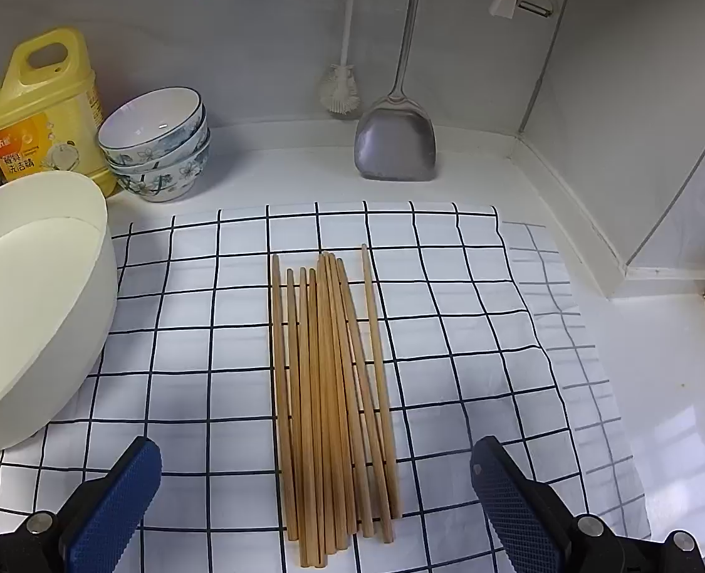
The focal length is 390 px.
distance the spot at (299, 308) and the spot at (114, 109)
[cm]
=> 34.0 cm
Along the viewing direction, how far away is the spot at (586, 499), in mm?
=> 232 mm
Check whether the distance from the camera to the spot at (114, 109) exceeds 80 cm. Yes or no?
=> no
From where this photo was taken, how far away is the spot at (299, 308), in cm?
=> 31.2 cm
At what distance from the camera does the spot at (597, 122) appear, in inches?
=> 14.6 in
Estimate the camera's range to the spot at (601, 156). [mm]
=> 376 mm
